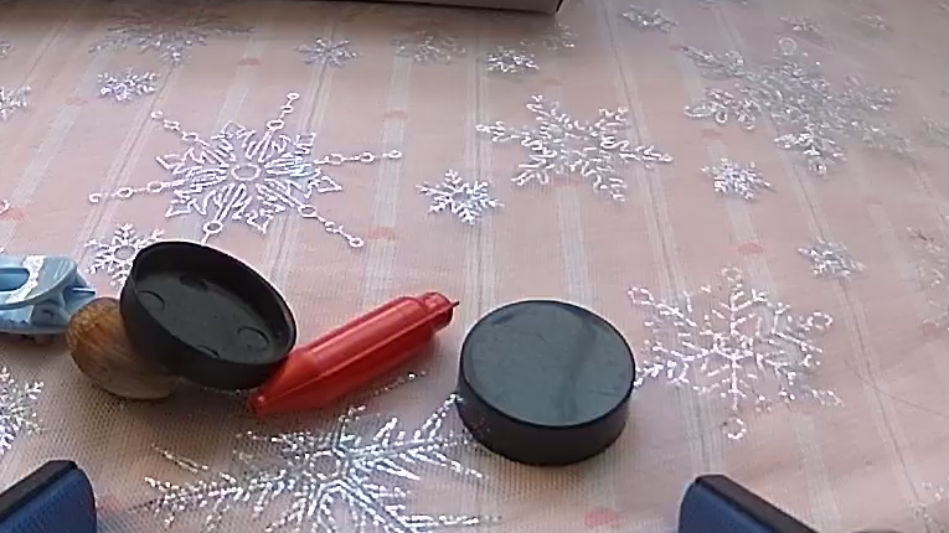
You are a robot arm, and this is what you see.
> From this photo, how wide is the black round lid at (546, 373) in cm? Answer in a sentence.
The breadth of the black round lid at (546, 373) is about 3.2 cm.
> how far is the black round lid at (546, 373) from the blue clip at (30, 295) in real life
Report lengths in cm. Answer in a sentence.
Measured point to point, the blue clip at (30, 295) and the black round lid at (546, 373) are 10.0 cm apart.
